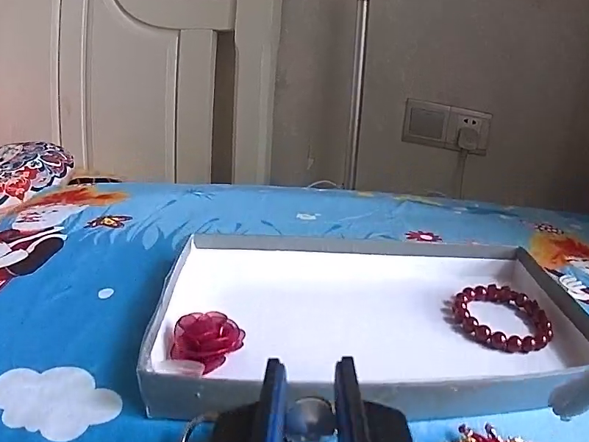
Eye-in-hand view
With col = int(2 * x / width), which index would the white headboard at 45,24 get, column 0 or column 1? Column 0.
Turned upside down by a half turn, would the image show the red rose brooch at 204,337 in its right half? Yes.
